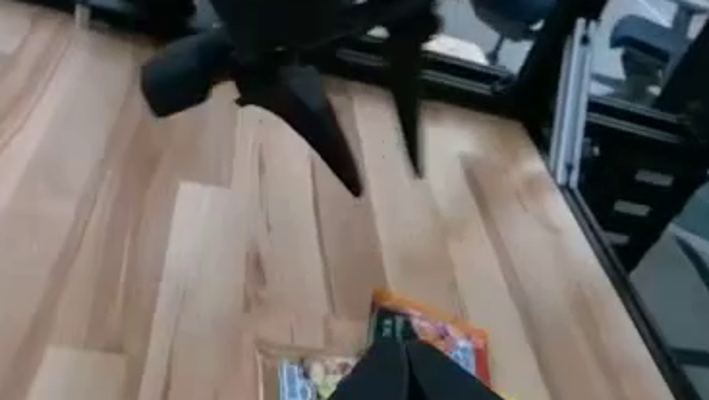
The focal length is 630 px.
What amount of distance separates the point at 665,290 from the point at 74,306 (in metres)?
2.26

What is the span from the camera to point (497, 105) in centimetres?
63.0

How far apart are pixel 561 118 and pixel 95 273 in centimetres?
42.7

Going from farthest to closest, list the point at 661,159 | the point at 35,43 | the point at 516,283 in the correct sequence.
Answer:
the point at 661,159, the point at 35,43, the point at 516,283

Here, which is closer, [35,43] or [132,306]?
[132,306]

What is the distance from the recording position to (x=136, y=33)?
54.3 centimetres

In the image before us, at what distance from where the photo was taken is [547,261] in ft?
1.50

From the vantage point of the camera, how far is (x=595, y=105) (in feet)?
2.23

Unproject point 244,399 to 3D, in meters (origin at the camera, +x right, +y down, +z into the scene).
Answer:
(-0.052, 0.093, 0.286)

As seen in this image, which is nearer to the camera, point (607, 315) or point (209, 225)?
point (209, 225)

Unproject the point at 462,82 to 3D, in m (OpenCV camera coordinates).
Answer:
(0.107, -0.115, 0.634)

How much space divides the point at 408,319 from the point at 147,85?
0.595 ft

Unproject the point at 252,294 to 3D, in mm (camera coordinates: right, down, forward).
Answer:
(-56, 52, 341)

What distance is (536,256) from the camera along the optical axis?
1.502ft

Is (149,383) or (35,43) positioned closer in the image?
(149,383)

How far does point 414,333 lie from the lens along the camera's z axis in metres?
0.34

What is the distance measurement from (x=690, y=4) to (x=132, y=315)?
3.26 m

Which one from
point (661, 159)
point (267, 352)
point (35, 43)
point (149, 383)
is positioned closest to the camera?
point (149, 383)

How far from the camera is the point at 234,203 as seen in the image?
40.0cm

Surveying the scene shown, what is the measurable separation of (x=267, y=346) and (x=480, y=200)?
0.24 metres

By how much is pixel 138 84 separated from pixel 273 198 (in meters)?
0.15

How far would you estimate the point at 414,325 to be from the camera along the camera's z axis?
1.129 feet

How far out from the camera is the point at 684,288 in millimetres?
2215
